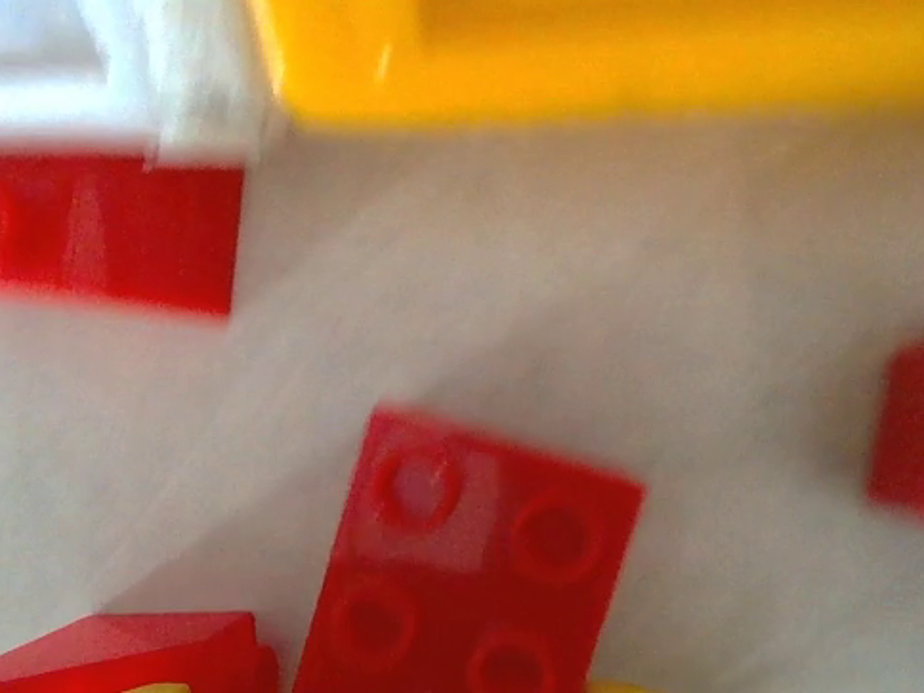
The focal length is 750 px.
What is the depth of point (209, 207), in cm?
10.3
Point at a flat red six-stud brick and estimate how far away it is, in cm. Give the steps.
Position in the image: (464, 648)
Edges: (322, 597), (584, 680)
Apparent span = √((584 − 322)² + (680 − 597)²) = 275 px
Physical span ≈ 3.0 cm
Distance = focal length × physical span / apparent span = 750 × 3.0 / 275 = 8.2 cm
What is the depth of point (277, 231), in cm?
10.8
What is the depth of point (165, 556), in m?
0.12
